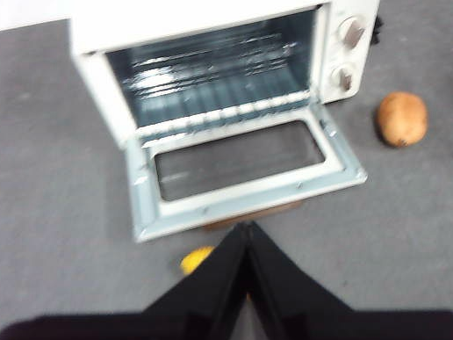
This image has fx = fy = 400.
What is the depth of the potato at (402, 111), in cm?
56.7
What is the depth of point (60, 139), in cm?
61.9
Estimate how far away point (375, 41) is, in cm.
70.6
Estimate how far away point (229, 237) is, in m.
0.116
